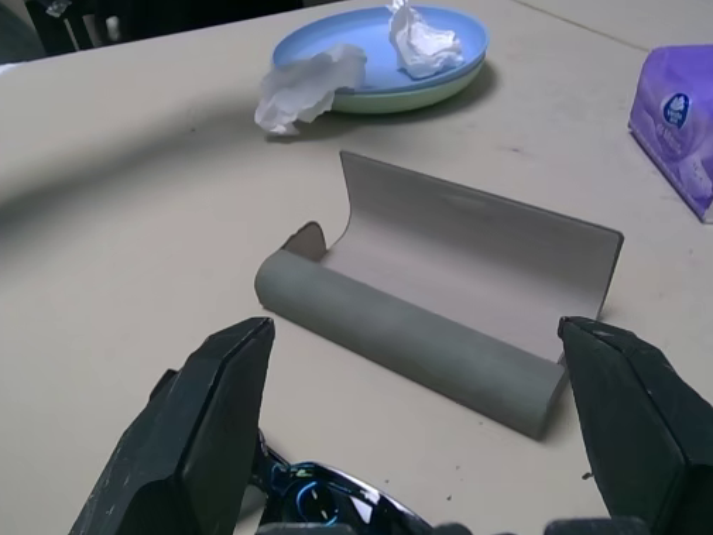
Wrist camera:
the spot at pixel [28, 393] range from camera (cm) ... 25.0
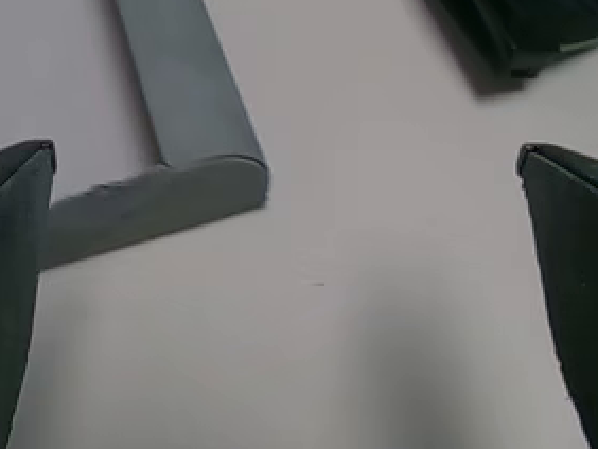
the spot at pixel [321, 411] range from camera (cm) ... 17.2
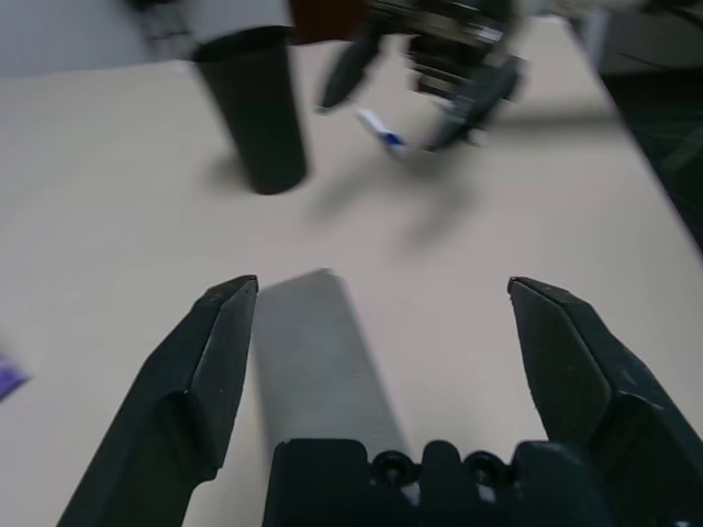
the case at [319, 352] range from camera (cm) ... 21.3
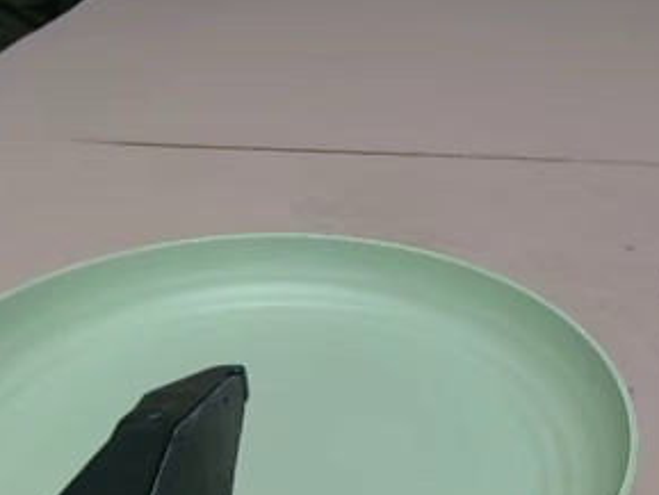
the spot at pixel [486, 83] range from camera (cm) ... 62.2
